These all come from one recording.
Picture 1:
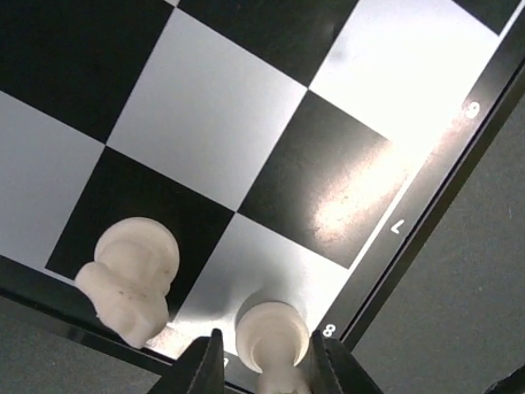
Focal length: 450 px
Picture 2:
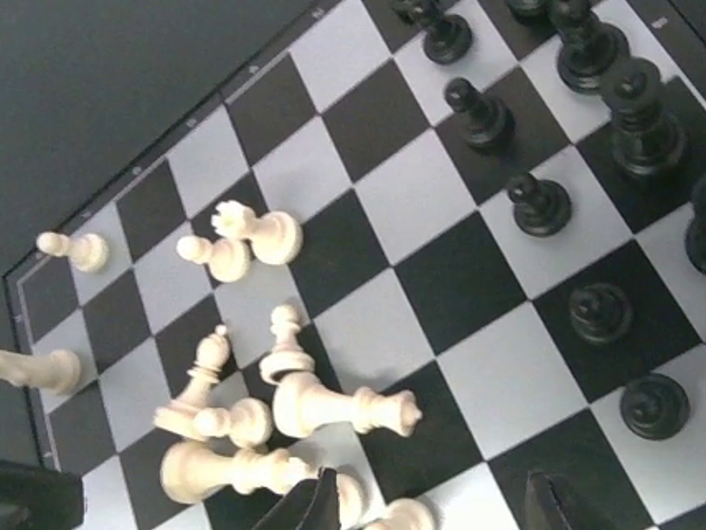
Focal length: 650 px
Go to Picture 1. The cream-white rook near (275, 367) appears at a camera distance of 3.7 inches.
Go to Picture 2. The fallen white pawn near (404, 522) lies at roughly 6.7 inches from the camera.
